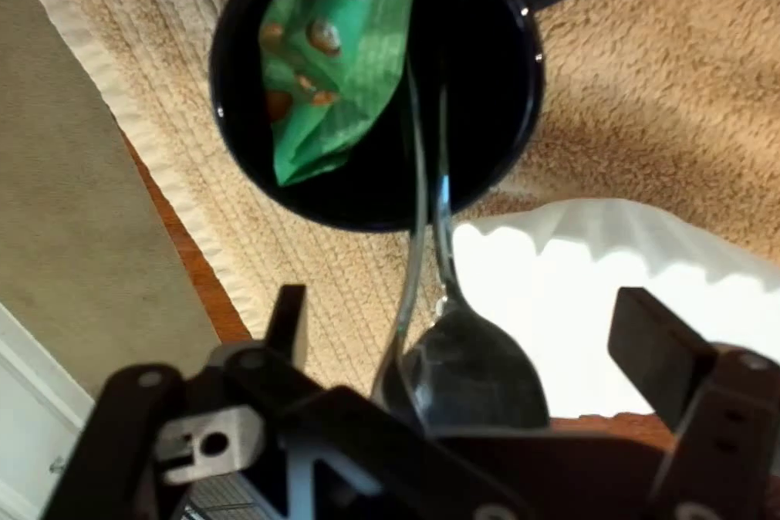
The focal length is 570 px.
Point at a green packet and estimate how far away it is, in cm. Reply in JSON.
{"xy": [334, 25], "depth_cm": 14.0}
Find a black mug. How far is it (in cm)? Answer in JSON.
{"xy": [358, 198], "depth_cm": 16.9}
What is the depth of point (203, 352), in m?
1.576
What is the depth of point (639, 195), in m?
0.257
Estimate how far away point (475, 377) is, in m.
0.146
